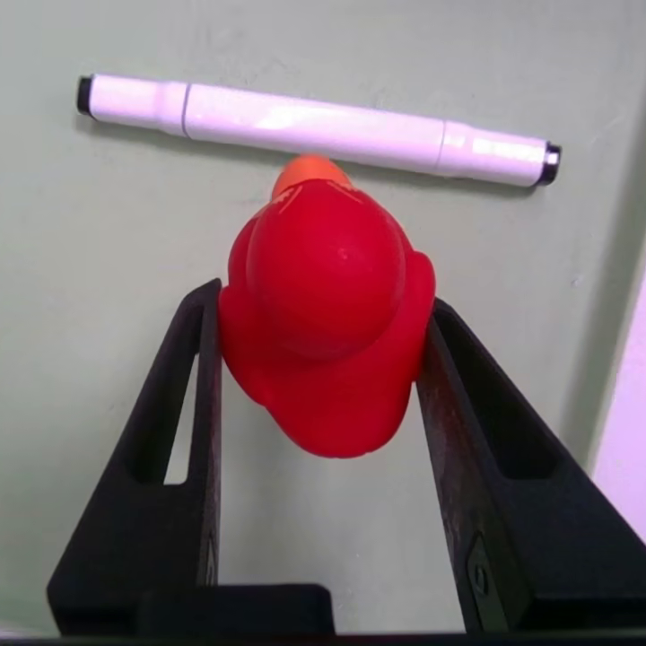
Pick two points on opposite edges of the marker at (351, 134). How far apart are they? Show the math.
Actual size ~ 14.9 cm
Edges: (78, 94), (558, 165)
Apparent size = sqrt((558 - 78)**2 + (165 - 94)**2) = 485 px
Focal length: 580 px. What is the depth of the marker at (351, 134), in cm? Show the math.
Distance = focal length * actual size / apparent size = 580 * 14.9 / 485 = 17.8 cm
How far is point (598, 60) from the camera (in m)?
0.182
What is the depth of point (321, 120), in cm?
17.6
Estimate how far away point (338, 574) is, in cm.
19.3
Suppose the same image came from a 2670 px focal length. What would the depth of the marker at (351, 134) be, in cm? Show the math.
Distance = focal length * actual size / apparent size = 2670 * 14.9 / 485 = 82.0 cm
